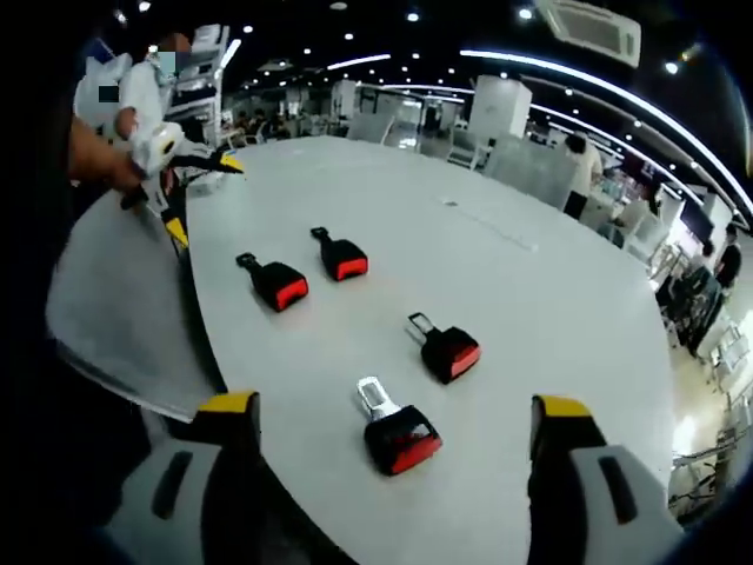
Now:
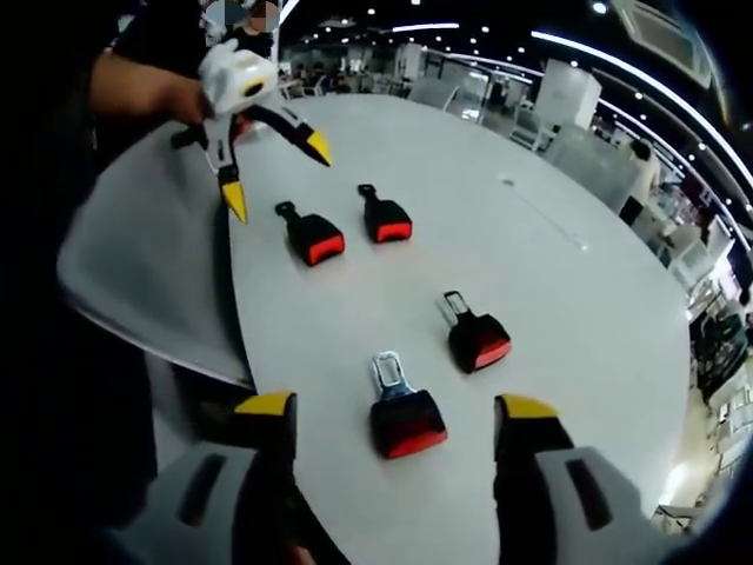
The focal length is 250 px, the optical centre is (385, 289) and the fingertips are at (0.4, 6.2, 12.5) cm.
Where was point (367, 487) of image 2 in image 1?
[377, 507]
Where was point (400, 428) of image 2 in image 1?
[396, 444]
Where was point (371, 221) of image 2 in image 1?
[329, 262]
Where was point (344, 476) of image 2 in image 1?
[352, 500]
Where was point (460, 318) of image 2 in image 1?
[428, 336]
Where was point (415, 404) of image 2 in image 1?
[405, 419]
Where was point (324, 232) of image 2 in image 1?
[287, 277]
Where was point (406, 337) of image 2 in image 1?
[381, 361]
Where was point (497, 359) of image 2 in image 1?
[470, 366]
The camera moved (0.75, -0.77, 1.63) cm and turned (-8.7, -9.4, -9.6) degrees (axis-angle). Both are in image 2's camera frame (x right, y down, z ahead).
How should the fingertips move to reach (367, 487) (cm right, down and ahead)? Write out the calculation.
In image 1: (377, 507)
Lens distortion: too large to triangulate
Depth by eye ≈ 14.5 cm
Right of the camera ≈ -1.3 cm
Down from the camera ≈ 15.1 cm
From the fingertips = (right, down, depth) - fingertips = (-1.3, 15.1, 14.5) - (0.4, 6.2, 12.5) = (-1.7, 8.9, 2.0) cm
Between the fingers? no
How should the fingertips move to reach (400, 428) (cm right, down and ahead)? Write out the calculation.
In image 1: (396, 444)
Lens distortion: too large to triangulate
Depth by eye ≈ 15.8 cm
Right of the camera ≈ 1.1 cm
Down from the camera ≈ 9.9 cm
From the fingertips = (right, down, depth) - fingertips = (1.1, 9.9, 15.8) - (0.4, 6.2, 12.5) = (0.7, 3.7, 3.3) cm
Between the fingers? no
